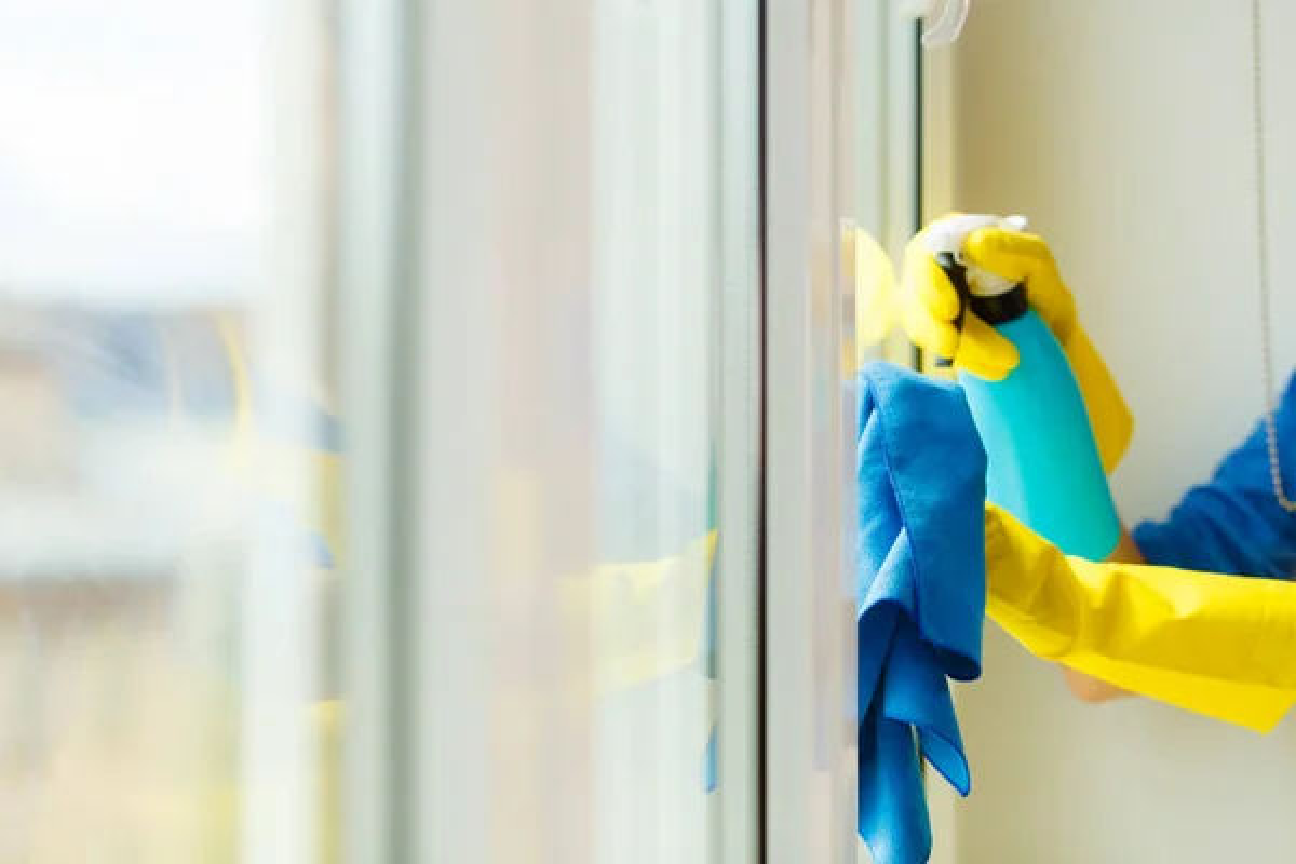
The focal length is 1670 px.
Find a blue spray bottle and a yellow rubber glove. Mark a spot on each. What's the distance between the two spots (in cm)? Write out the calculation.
Blue spray bottle: at (1031, 411), depth: about 116.0 cm
Yellow rubber glove: at (999, 351), depth: about 111.4 cm
Offset in the image plane: about 5.1 cm
Depth offset = 116.0 - 111.4 = 4.6 cm
Distance = sqrt(offset in the image plane^2 + depth offset^2) = sqrt(5.1^2 + 4.6^2) = 6.9 cm
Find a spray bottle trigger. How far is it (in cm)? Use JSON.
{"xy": [960, 290], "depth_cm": 110.6}
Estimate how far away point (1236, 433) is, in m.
1.338
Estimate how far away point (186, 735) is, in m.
0.612
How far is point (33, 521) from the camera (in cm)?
58.7
